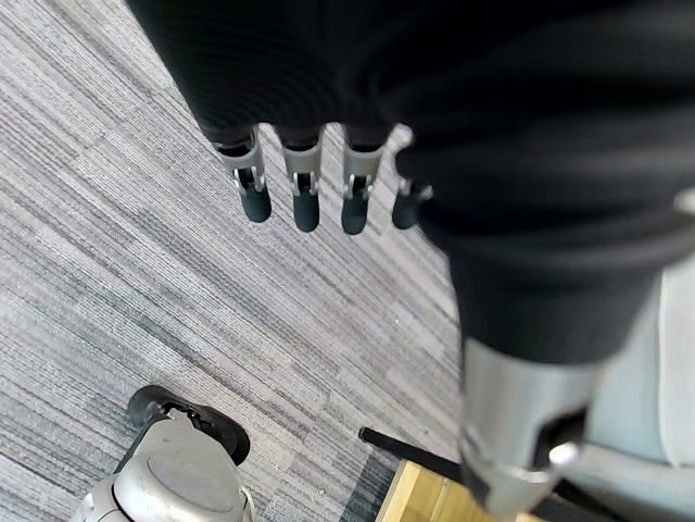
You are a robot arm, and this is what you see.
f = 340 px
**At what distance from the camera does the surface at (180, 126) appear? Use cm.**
Roughly 54.6 centimeters.

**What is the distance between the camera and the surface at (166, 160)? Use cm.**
Looks like 53.0 centimeters.

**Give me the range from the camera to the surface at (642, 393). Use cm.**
53.4 centimeters, roughly.

